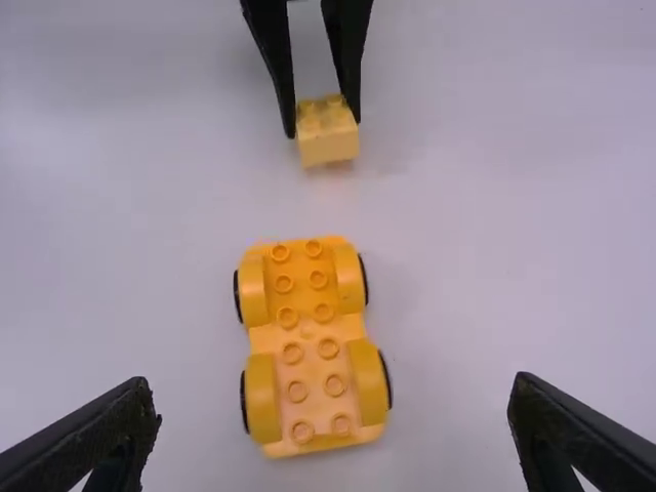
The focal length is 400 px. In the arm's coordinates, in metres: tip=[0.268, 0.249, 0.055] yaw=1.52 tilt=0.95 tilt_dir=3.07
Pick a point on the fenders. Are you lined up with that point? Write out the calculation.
Fenders: pixel (262, 399)
Spot straight below the gripper: (328, 426)
Error right in the image ~ -0.024 m
Error up in the image ~ 0.009 m
Image right, in the arm's axes = (cos(yaw), sin(yaw)) = (cos(1.52), sin(1.52)) = (0.051, 0.999)
Image up, in the arm's axes = (-sin(yaw), cos(yaw)) = (-0.999, 0.051)
Move = error right * image right + error up * image up = -0.024 * (0.051, 0.999) + 0.009 * (-0.999, 0.051) = (-0.010, -0.024) m
Target = tip + move = (0.268, 0.249) + (-0.010, -0.024) = (0.258, 0.225) m
Distance to move = sqrt((-0.010)**2 + (-0.024)**2) = 0.026 m
Lined up (within 0.02 m)? 0.026 >= 0.02, so no
